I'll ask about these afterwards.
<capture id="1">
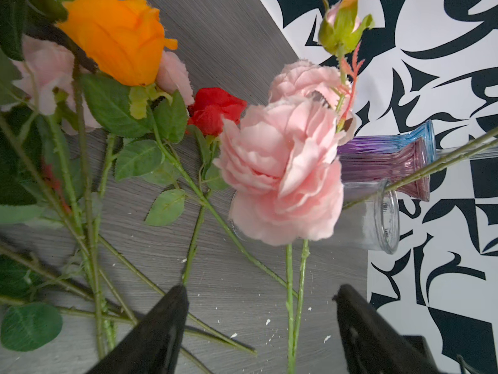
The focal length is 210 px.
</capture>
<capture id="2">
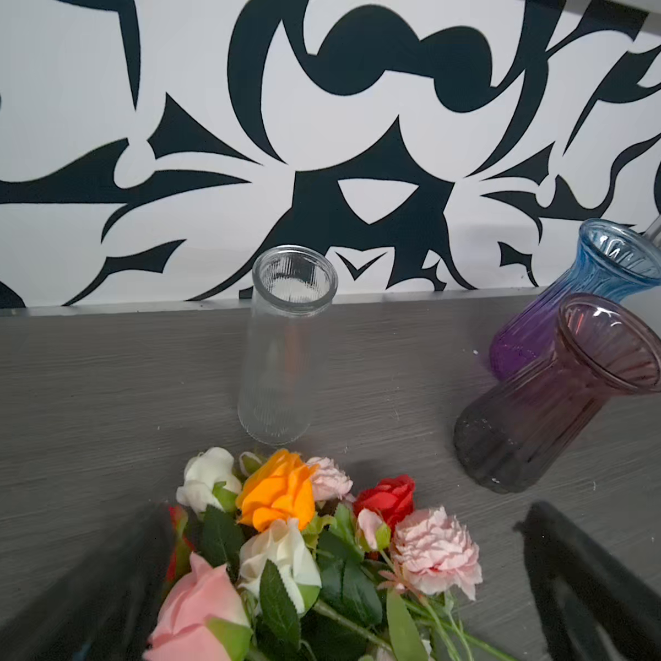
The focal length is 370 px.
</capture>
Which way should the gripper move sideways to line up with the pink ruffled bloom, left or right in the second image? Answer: right
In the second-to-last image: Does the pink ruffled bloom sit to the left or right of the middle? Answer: left
